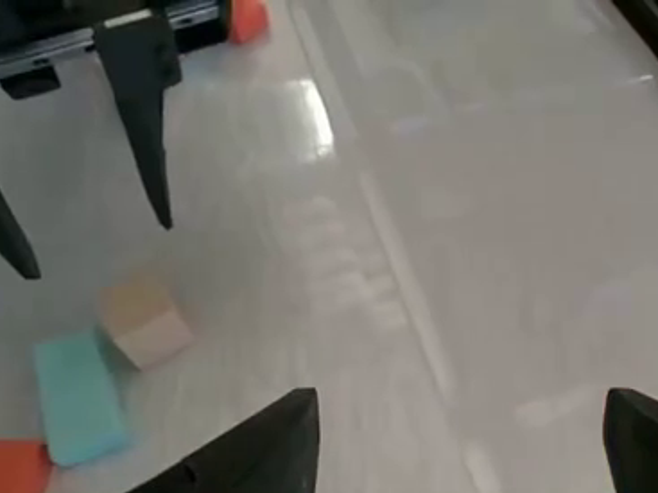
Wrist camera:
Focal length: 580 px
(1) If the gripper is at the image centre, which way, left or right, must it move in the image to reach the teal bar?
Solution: Left.
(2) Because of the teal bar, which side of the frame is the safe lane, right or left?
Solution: Right.
